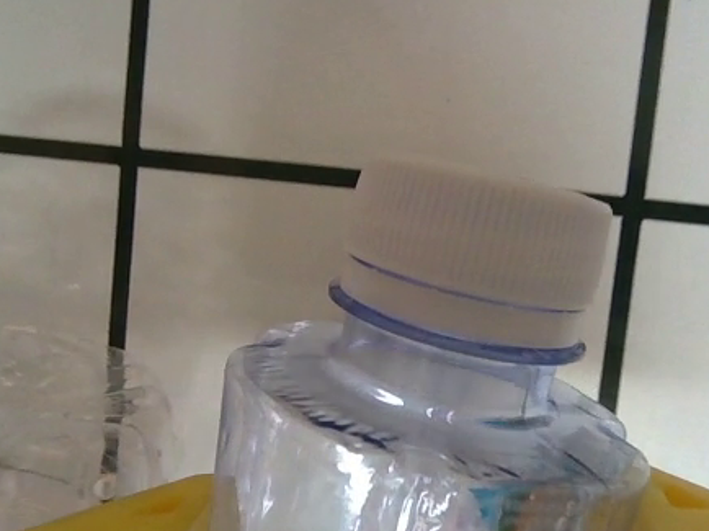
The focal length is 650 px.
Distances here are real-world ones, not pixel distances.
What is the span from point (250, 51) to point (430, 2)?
0.036 meters

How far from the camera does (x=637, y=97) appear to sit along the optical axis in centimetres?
11.6

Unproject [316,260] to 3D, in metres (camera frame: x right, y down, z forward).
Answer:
(-0.007, -0.001, 0.127)

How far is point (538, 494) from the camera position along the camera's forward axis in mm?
67

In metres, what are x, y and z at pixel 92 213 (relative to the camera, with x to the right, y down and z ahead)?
(-0.053, -0.011, 0.134)

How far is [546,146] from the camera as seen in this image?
119 millimetres

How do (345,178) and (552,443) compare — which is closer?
(552,443)

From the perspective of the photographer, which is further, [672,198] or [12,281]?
[12,281]

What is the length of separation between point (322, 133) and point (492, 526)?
0.082m

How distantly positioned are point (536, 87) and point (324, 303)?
5.8 centimetres

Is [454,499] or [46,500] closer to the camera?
[454,499]

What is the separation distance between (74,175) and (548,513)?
11.1 cm

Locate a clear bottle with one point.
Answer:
(428, 512)

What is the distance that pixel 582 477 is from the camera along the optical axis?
0.238ft

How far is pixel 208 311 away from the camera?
0.132 metres

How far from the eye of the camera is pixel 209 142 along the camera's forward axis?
0.423 ft

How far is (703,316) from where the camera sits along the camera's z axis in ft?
0.383

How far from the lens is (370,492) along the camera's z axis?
0.066 metres
